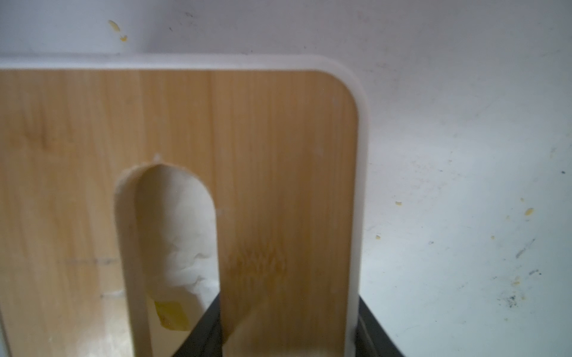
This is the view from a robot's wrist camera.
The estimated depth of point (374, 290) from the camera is 196mm.
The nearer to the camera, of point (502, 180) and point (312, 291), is point (312, 291).
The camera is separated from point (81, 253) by 66mm.
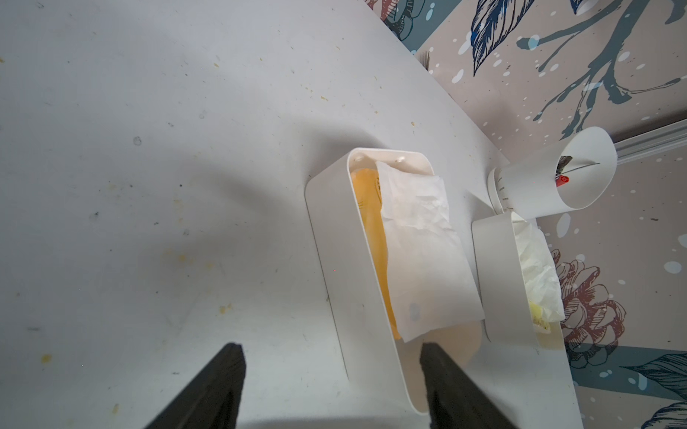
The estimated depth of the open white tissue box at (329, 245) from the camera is 204mm.
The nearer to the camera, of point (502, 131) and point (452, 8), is point (452, 8).
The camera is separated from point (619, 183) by 661mm.
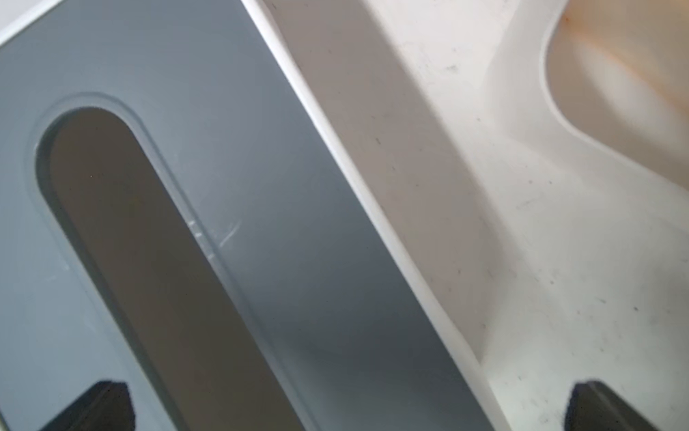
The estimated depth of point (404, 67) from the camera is 166mm.
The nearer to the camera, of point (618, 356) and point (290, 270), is point (290, 270).
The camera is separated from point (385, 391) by 126mm.
